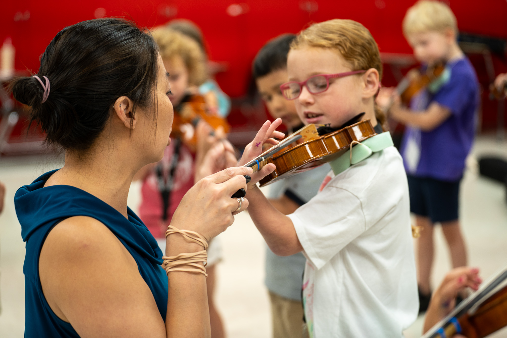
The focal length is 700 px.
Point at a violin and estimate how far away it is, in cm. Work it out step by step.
Position in the image: (310, 149)
Opposite edges: (253, 170), (372, 126)
Apparent size = sqrt((372 - 253)**2 + (170 - 126)**2) = 127 px
Physical size ~ 20.9 cm
Depth = focal length * physical size / apparent size = 700 * 20.9 / 127 = 115.2 cm
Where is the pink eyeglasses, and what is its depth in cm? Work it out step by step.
Position in the image: (312, 84)
Opposite edges: (282, 92), (365, 70)
Apparent size = sqrt((365 - 282)**2 + (92 - 70)**2) = 86 px
Physical size ~ 15.2 cm
Depth = focal length * physical size / apparent size = 700 * 15.2 / 86 = 123.7 cm
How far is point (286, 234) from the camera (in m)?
1.142
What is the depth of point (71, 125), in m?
1.020
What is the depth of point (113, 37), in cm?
102.6
